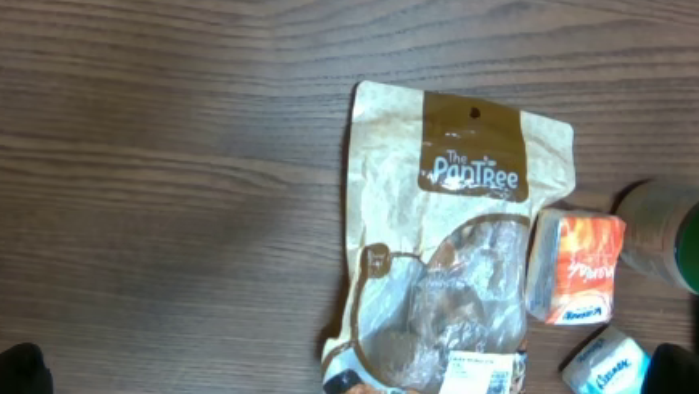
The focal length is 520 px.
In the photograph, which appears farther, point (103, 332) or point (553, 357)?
point (553, 357)

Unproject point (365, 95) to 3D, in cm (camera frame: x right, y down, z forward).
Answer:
(1.0, -6.4, 33.1)

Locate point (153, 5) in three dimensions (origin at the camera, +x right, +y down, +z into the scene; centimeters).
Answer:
(-11.8, -11.5, 30.5)

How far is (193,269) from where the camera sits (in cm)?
33.2

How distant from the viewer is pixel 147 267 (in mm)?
326

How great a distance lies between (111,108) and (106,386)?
181 mm

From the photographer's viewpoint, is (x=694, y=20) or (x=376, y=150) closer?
(x=376, y=150)

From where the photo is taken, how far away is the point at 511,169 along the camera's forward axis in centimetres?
33.1

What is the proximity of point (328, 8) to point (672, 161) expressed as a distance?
266 millimetres

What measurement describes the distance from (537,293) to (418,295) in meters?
0.08

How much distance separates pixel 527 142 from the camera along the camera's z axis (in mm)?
343

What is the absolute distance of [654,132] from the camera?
1.238 ft

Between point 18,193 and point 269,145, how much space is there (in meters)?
0.16

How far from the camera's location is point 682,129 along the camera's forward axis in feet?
1.25

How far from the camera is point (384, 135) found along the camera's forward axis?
0.33 meters

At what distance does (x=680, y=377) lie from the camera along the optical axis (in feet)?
0.29

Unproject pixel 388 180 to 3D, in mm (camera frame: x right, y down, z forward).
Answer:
(23, -10, 326)

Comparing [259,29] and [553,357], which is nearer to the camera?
[259,29]

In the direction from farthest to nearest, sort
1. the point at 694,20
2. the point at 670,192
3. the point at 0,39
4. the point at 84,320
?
the point at 694,20 → the point at 670,192 → the point at 84,320 → the point at 0,39

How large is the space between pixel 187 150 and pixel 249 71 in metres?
0.06

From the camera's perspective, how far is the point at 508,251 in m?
0.34

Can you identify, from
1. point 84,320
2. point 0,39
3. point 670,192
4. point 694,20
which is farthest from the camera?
point 694,20

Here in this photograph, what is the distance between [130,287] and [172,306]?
0.096 ft
